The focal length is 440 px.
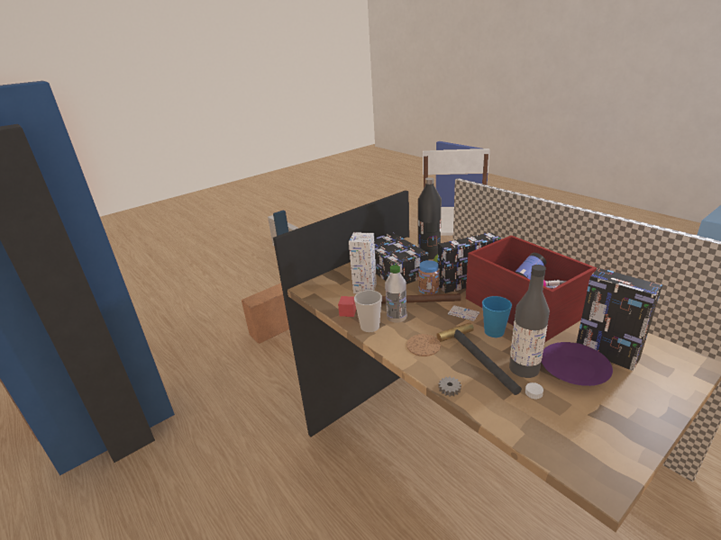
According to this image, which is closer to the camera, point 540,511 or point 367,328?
point 367,328

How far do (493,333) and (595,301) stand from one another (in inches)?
11.02

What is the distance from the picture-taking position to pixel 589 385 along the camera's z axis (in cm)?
105.5

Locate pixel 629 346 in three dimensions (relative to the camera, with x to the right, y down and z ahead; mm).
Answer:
(671, 192, 1099)

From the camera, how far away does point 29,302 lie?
158.0cm

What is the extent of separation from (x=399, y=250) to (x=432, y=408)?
34.41 inches

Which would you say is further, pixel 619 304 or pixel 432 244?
pixel 432 244

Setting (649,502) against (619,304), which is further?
(649,502)

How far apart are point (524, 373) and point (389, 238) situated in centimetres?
74.8

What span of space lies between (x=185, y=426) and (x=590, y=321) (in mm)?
1792

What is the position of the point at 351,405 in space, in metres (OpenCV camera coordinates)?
(-0.044, 0.635, 2.063)

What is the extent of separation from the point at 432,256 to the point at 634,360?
78.5cm

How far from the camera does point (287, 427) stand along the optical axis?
6.599 feet

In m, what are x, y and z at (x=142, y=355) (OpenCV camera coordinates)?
(-0.949, 0.375, 1.920)

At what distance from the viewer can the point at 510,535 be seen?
152.9cm

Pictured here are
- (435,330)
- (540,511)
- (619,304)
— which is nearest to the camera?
(619,304)

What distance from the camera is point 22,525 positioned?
1.684 meters

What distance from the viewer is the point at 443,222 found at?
9.151 feet

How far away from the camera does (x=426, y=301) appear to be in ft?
4.758

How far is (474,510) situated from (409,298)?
846 mm

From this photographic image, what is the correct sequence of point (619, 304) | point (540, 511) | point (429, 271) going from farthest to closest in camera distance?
point (540, 511), point (429, 271), point (619, 304)

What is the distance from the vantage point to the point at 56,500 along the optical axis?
176.5 cm

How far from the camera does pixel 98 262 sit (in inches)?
66.17
